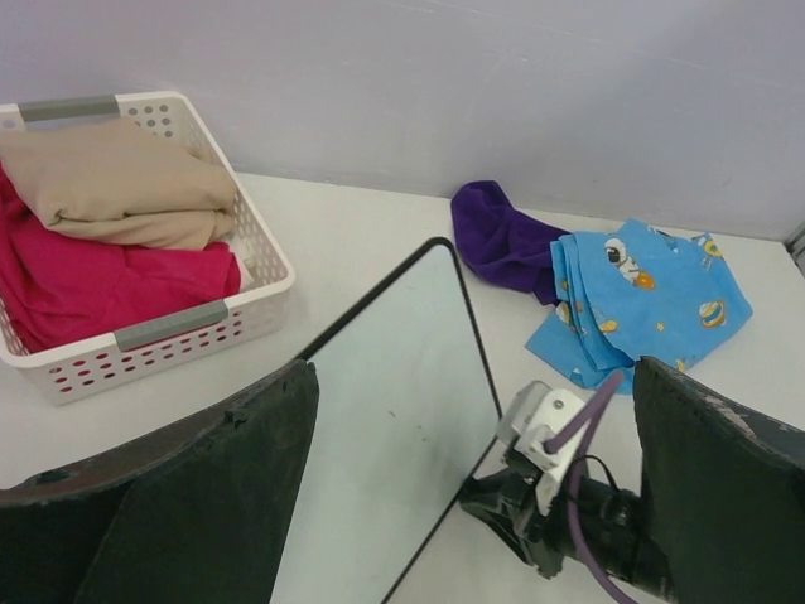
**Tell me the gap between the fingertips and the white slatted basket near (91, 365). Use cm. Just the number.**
39.2

